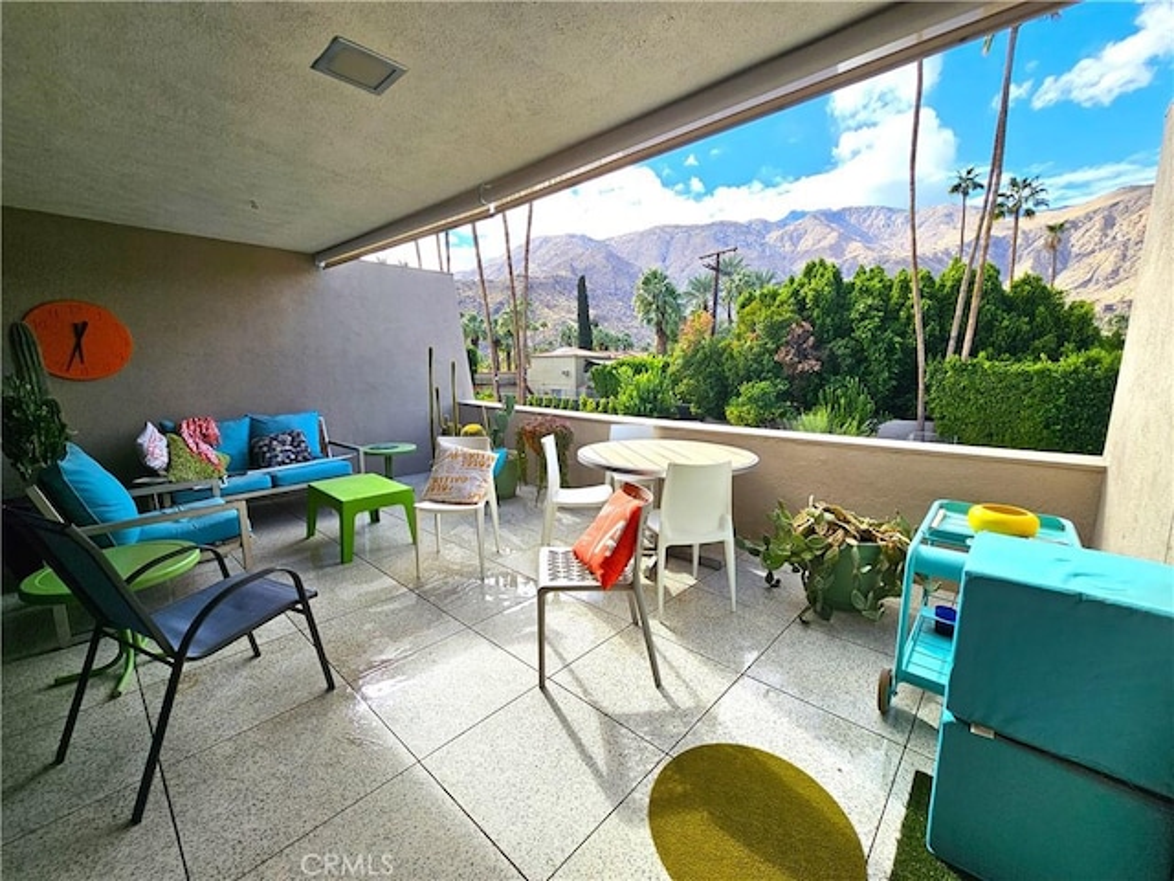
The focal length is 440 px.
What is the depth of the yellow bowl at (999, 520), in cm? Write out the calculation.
Edges: (966, 516), (1039, 524)
Physical size ≈ 27.2 cm
Size in the image = √((1039 − 966)² + (524 − 516)²) = 73 px
Distance from the camera = focal length × physical size / size in the image = 440 × 27.2 / 73 = 163.9 cm
